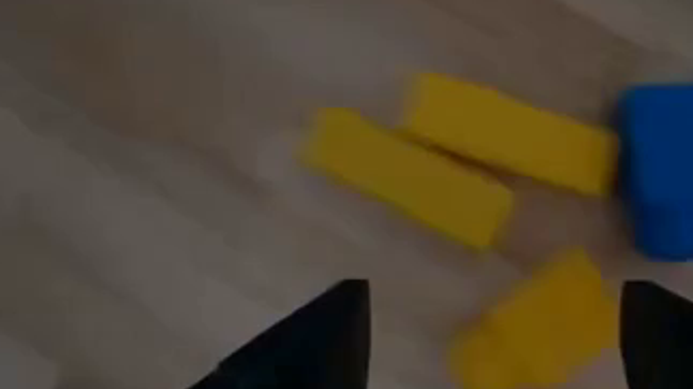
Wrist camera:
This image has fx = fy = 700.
Operator: Starting from the middle of the photo, should the arm slide left or right to touch the blue block at <676, 164>?
Robot: Right
Operator: Once the photo is flipped left to right, which side of the frame holds the blue block at <676, 164>, left or right?
Robot: Left
